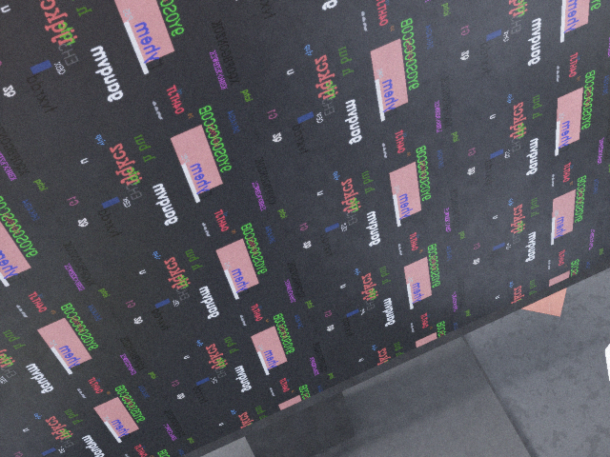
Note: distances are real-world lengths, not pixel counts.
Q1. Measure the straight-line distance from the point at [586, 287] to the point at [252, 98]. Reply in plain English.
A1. It's about 37.3 centimeters.

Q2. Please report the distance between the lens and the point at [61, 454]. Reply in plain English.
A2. The point at [61, 454] sits about 54.5 centimeters away.

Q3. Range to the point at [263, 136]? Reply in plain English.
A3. About 42.8 centimeters.

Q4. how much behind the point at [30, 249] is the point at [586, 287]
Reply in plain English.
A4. About 30.0 centimeters further away.

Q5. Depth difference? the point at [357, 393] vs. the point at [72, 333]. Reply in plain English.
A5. Roughly 22.4 centimeters.

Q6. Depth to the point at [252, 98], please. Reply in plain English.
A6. I'd say 41.0 centimeters.

